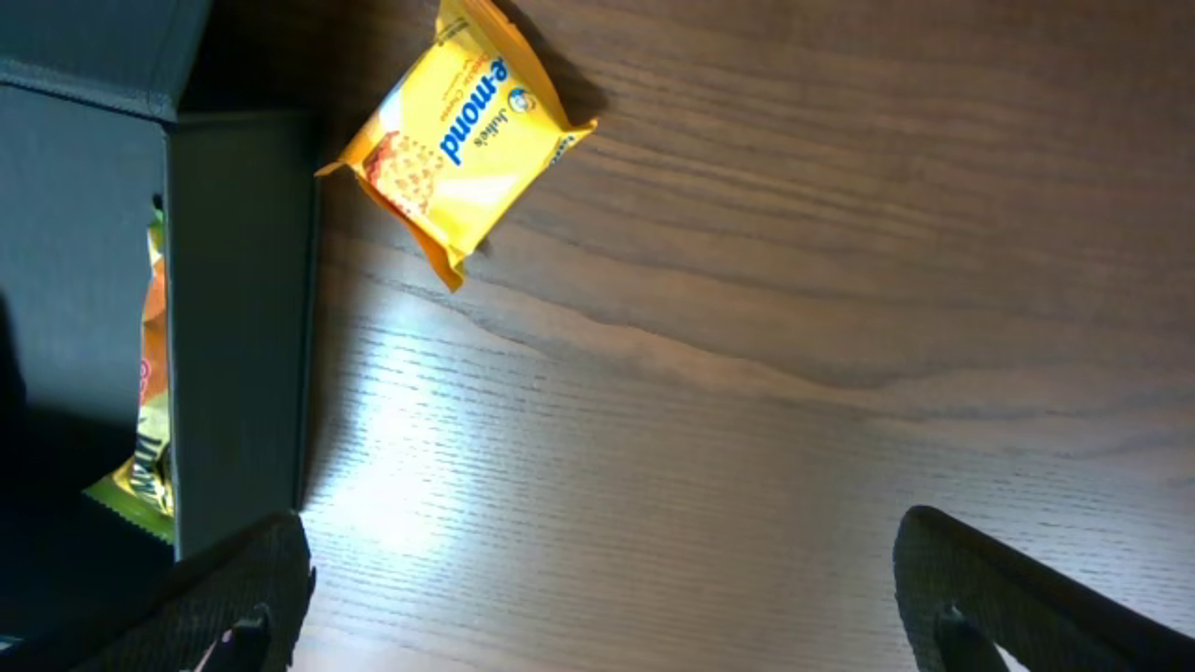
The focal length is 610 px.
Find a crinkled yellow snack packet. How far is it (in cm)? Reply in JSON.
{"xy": [467, 131], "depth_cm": 18.8}
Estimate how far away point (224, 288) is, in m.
0.170
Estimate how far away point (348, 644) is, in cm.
29.8
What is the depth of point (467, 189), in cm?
19.5
